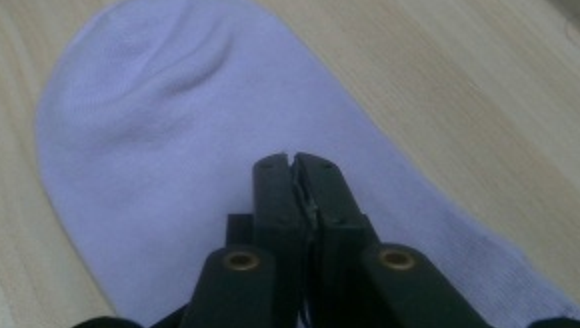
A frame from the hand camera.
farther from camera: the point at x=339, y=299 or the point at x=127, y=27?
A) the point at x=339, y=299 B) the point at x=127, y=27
B

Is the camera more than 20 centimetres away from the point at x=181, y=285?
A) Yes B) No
B

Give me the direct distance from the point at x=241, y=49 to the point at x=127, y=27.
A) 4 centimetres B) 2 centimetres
A

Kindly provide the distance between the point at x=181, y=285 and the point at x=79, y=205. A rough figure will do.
4 centimetres

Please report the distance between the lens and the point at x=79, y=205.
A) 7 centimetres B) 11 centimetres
B

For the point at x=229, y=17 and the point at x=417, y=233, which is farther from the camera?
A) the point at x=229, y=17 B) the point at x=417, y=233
A

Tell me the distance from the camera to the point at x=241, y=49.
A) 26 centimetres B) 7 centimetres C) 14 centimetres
C

